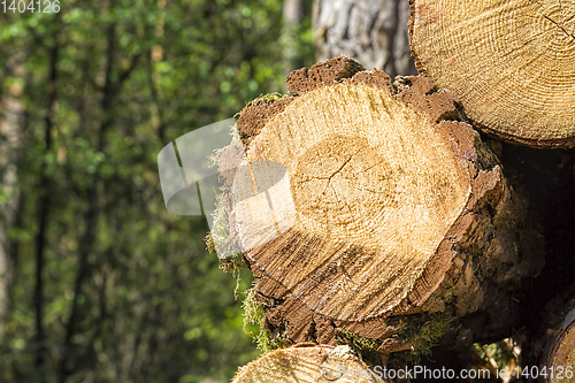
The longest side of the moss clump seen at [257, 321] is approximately 3.2 in.
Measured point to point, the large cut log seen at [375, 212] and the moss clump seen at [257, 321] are 9.1 in apart.
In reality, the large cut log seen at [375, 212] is 15.3 in wide.
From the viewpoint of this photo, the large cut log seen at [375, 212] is 32.6 in away.
